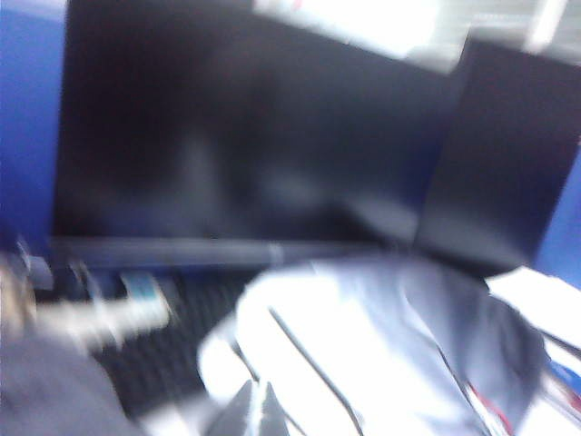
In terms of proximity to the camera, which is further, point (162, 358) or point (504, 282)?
point (504, 282)

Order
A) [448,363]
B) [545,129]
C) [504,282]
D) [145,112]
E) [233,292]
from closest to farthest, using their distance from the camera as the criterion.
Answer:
[145,112] → [448,363] → [233,292] → [545,129] → [504,282]

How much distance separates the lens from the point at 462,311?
0.61 m

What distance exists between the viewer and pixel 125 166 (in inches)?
19.10

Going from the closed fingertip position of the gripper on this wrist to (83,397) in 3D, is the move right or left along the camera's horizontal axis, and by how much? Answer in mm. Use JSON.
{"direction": "left", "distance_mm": 153}

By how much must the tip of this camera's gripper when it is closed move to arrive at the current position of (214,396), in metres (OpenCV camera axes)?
(-0.090, 0.172, 0.395)

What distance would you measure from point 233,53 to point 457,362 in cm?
48.9

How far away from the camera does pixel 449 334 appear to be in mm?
587

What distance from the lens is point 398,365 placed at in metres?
0.53

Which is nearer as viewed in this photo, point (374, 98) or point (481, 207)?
point (374, 98)

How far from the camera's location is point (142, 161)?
0.49m

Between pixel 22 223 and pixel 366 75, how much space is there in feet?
1.72

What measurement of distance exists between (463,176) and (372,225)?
0.20 m

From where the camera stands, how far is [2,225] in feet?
1.85

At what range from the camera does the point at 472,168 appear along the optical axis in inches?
30.52

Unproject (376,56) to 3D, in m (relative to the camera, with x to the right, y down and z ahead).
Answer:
(0.110, -0.230, 0.585)

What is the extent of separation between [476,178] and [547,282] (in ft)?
1.24

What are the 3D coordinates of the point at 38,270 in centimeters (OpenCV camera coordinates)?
(-33.4, 6.6, 53.3)

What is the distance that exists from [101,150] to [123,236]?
118 millimetres

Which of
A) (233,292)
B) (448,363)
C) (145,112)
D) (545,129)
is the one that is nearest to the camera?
(145,112)

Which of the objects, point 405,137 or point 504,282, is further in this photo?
point 504,282

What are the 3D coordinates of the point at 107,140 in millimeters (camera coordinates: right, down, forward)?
(-213, -88, 462)

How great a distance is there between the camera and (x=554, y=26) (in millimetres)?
959

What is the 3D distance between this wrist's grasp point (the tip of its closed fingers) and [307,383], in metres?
0.40

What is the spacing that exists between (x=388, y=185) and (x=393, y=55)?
0.722 ft

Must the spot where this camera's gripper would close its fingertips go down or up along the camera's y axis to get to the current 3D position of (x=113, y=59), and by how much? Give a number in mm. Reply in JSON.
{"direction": "up", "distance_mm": 203}

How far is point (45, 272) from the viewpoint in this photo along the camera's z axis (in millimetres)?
541
